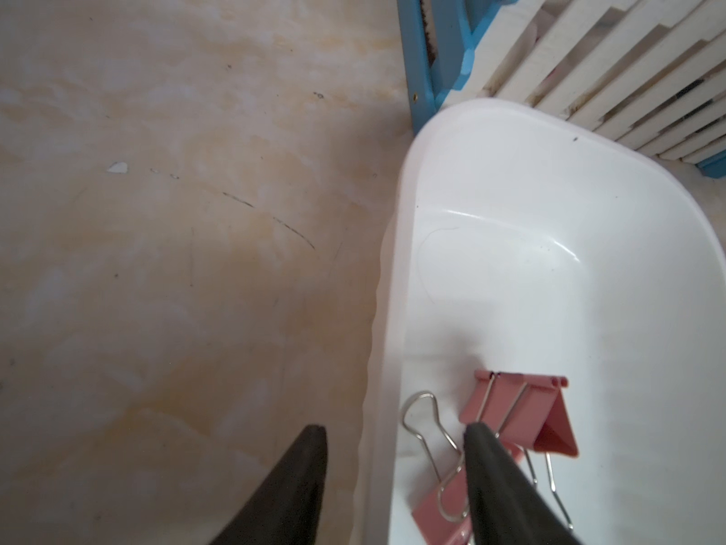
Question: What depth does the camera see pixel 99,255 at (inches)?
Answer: 5.2 in

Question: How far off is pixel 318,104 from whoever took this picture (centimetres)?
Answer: 17.1 cm

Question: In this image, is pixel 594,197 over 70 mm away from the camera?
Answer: yes

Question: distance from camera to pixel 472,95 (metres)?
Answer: 0.168 m

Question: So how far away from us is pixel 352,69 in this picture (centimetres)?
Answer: 18.3 cm

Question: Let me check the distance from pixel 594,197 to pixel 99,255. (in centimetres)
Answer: 22.9 cm

